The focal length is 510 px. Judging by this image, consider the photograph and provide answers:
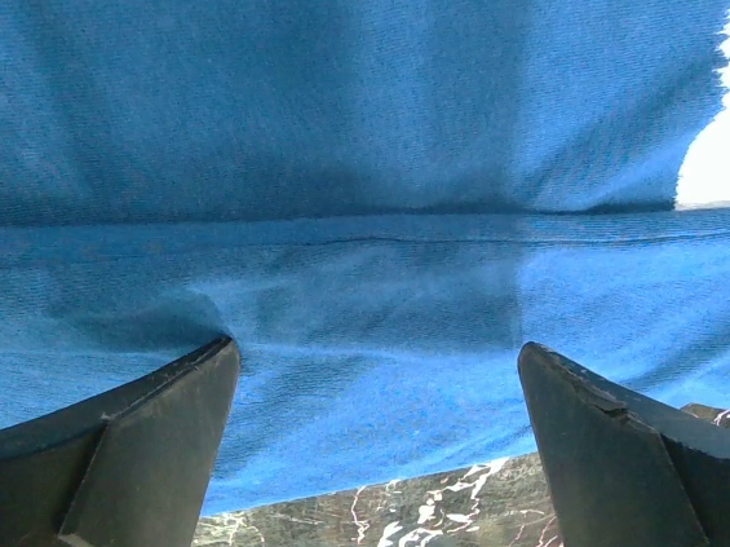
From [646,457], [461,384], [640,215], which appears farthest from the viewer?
[461,384]

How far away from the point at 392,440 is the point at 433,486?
5.7 cm

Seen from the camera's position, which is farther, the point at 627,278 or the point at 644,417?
the point at 627,278

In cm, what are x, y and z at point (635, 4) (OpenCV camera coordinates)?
(6.1, -6.0, 11.2)

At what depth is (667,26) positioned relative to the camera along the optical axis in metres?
0.116

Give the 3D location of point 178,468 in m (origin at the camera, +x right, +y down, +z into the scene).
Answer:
(-0.041, 0.043, 0.110)

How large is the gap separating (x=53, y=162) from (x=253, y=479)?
0.118 m

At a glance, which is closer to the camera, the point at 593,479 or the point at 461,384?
the point at 593,479

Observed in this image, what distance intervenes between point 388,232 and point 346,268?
1.4cm

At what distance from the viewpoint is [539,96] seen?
0.393 ft

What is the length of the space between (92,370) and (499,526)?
0.680ft

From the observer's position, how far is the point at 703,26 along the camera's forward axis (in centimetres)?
11.7

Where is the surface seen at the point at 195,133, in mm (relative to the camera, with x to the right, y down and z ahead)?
(-37, -30, 111)

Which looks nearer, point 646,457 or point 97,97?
point 646,457

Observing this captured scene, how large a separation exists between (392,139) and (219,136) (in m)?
0.039

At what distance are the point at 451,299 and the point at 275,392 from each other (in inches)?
2.38

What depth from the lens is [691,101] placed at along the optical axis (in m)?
0.128

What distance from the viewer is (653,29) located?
0.379 feet

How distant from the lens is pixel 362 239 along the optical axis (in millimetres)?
128

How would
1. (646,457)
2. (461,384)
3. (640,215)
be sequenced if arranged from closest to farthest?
(646,457) < (640,215) < (461,384)

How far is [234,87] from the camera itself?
0.108m

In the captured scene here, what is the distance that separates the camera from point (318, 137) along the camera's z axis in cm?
11.6

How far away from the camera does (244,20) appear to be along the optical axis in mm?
101
